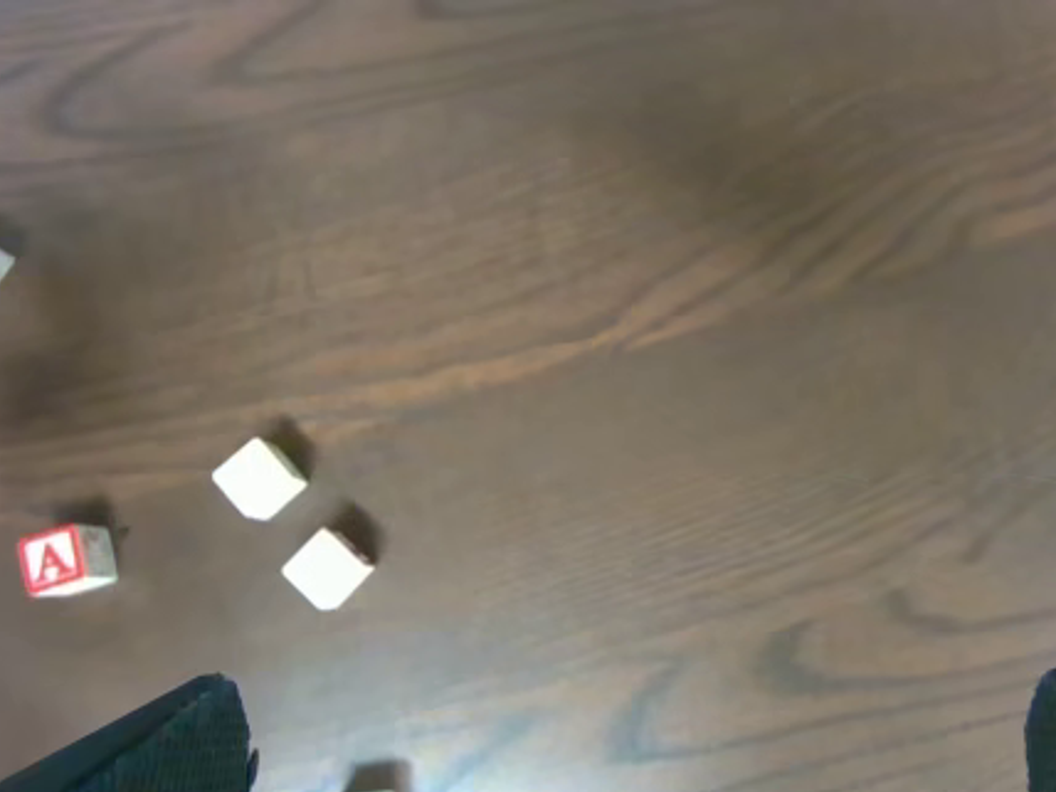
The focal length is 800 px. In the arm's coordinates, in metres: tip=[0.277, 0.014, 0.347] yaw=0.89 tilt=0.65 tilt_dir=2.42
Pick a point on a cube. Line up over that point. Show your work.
Cube: at (65, 556)
Going straight down, the gripper lands at: (604, 643)
Offset right in the image ≈ -0.279 m
Offset up in the image ≈ 0.041 m
Image right, in the arm's axes = (cos(yaw), sin(yaw)) = (cos(0.89), sin(0.89)) = (0.629, 0.777)
Image up, in the arm's axes = (-sin(yaw), cos(yaw)) = (-0.777, 0.629)
Move = offset right · image right + offset up · image up = -0.279 · (0.629, 0.777) + 0.041 · (-0.777, 0.629) = (-0.207, -0.191) m
Target = tip + move = (0.277, 0.014) + (-0.207, -0.191) = (0.070, -0.177) m
Length of the move = √((-0.207)² + (-0.191)²) = 0.282 m
Already lined up (within 0.02 m)? 0.282 ≥ 0.02, so no
